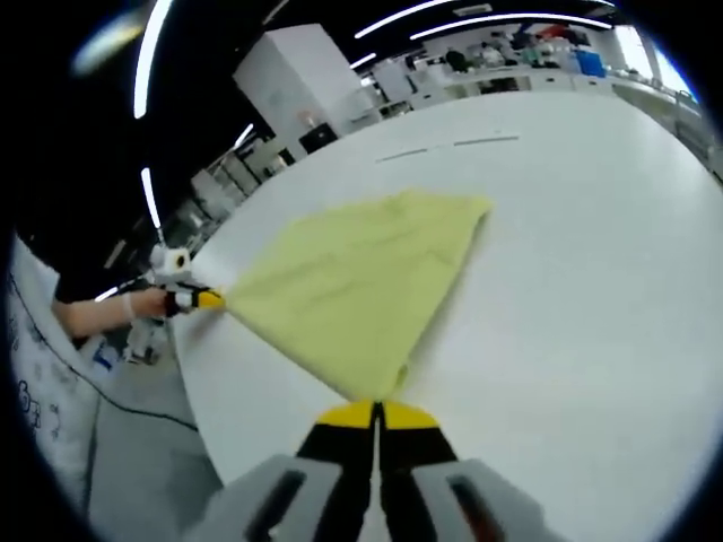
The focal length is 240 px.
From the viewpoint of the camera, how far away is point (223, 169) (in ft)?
15.14

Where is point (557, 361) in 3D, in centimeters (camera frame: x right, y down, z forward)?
(9.8, 3.8, 9.5)

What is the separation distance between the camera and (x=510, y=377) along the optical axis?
0.347 ft

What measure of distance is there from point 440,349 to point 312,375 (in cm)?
10.0

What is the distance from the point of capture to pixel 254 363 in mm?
219

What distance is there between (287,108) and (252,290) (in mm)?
3060

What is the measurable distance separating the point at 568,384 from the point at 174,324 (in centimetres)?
84.3

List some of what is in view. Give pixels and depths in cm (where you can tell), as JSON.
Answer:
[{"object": "table", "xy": [588, 281]}, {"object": "garment", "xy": [357, 281], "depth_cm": 20.2}]

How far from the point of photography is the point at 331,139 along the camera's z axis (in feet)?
7.51

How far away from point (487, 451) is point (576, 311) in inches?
3.74

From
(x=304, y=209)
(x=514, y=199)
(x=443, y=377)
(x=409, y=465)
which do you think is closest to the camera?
(x=409, y=465)

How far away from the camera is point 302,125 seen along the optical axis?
2.33 m

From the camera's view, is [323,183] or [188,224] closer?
[323,183]

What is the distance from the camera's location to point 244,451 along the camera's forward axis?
15.0cm

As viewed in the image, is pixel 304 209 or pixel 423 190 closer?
pixel 423 190

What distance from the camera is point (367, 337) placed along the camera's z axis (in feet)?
0.53

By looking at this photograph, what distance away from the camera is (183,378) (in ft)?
0.96

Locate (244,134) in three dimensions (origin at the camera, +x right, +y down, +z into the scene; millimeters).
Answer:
(-3158, -3822, 4227)
